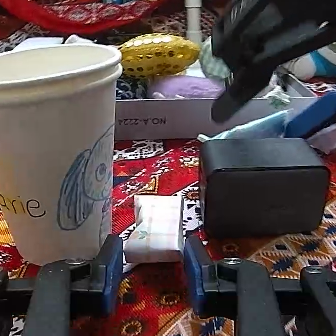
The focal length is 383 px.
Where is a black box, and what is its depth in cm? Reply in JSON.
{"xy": [263, 184], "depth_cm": 18.3}
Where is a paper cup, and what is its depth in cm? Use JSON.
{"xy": [43, 147], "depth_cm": 14.5}
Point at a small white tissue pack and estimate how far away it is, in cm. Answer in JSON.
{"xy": [155, 229], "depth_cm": 15.8}
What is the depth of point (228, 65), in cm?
18.3
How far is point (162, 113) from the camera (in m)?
0.29
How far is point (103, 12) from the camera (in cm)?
55.5
